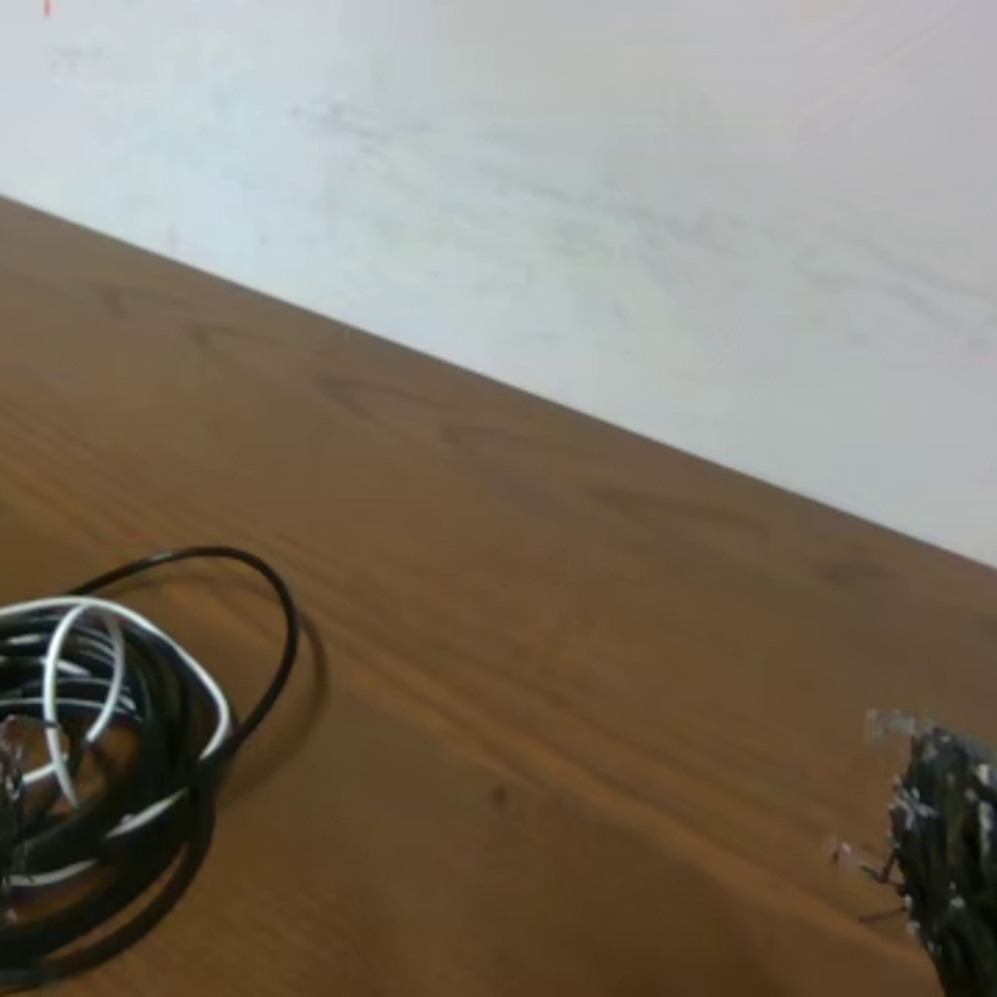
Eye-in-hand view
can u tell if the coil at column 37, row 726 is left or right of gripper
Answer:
left
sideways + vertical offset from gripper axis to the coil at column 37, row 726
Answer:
13.5 cm left / 12.9 cm down
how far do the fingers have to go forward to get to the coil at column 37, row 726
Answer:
17.3 cm
